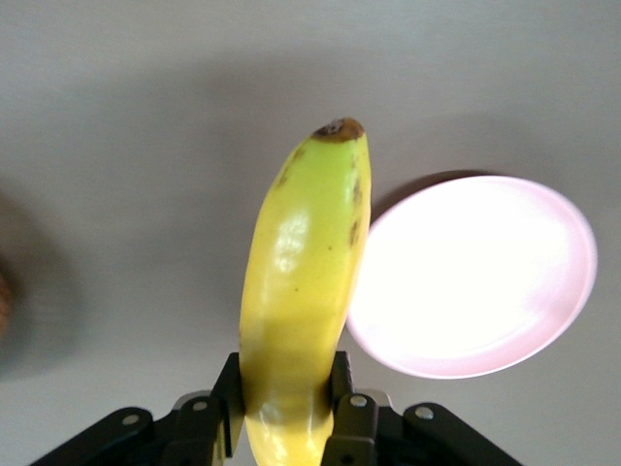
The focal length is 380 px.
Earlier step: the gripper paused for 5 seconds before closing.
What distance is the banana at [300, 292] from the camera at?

11.4 cm

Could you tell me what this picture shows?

A black gripper is around a yellow banana with a greenish tip, with a brightly lit pale pink plate beside it and a brownish object just visible at the left edge.

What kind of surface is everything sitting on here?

It is a plain, smooth grey surface.

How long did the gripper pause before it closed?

5 seconds

